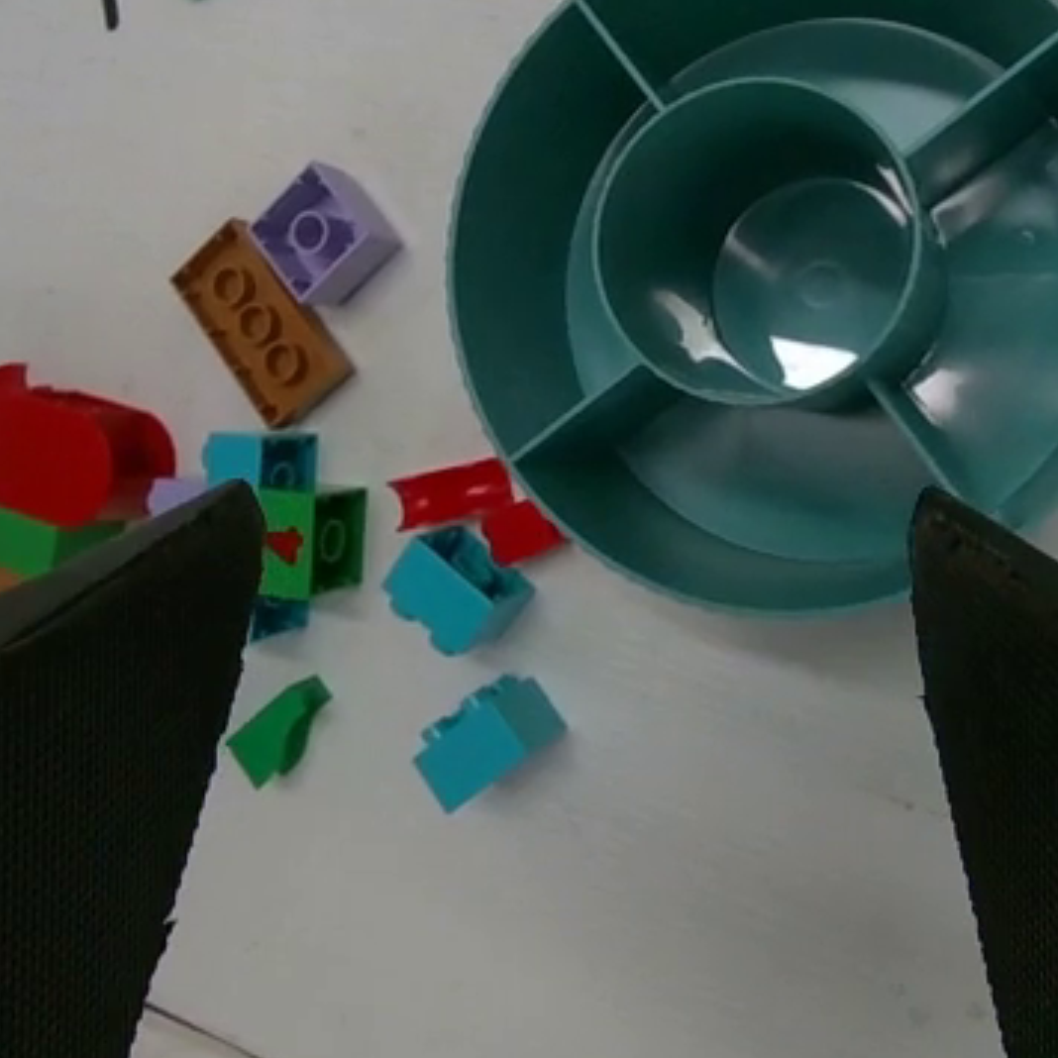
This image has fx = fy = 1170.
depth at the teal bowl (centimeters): 30.9
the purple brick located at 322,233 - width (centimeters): 3.8
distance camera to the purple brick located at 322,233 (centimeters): 37.0
